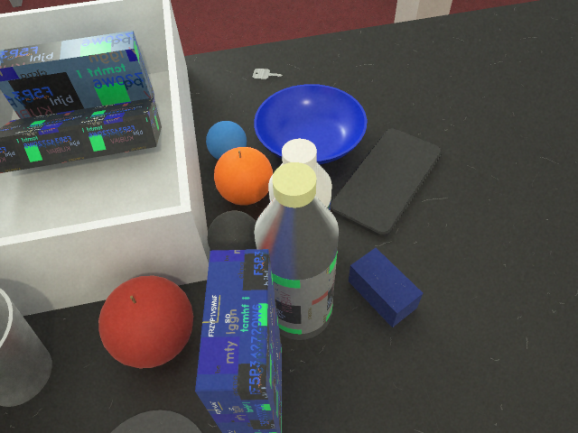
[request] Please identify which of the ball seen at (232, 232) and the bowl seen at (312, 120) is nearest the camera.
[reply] ball
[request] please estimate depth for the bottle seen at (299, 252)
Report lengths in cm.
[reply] 34.6
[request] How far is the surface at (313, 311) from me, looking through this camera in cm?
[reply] 42.0
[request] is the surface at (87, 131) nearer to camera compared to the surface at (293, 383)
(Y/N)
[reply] N
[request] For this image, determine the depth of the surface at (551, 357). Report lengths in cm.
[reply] 44.6
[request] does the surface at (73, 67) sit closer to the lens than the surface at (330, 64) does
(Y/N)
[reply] Y
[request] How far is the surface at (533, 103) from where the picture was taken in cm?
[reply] 65.5
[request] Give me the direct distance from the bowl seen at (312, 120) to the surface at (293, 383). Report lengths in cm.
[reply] 35.2
